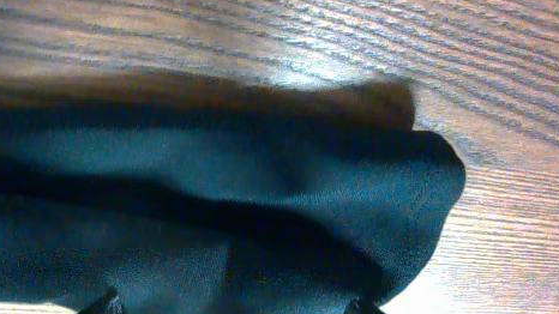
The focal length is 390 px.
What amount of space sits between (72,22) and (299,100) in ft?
0.20

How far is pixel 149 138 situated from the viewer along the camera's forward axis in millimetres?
97

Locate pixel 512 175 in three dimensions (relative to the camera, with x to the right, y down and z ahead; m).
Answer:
(0.082, 0.007, 0.147)

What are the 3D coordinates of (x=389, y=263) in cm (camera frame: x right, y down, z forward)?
(3.3, 3.3, 12.3)

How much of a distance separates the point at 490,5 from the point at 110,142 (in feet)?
0.36

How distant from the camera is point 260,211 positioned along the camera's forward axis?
4.35 inches

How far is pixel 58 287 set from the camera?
0.315 feet

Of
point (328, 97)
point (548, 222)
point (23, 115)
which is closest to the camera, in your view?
point (23, 115)

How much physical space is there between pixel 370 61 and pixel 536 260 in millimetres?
124

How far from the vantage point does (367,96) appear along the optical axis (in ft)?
0.39

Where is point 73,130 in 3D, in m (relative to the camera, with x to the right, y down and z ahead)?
(-0.051, -0.007, 0.092)

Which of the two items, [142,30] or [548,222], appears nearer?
[142,30]

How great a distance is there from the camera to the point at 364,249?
4.71 inches

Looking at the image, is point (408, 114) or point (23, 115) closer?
point (23, 115)

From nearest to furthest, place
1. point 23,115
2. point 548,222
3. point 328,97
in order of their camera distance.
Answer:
point 23,115 → point 328,97 → point 548,222

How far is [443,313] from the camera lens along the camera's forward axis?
176 millimetres

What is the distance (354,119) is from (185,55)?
0.05 m

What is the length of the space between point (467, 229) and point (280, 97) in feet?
0.31

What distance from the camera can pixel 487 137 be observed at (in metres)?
0.14

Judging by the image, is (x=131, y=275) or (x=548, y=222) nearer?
(x=131, y=275)

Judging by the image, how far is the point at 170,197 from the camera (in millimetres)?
104

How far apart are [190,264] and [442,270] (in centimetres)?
10.9

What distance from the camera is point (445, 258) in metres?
0.16
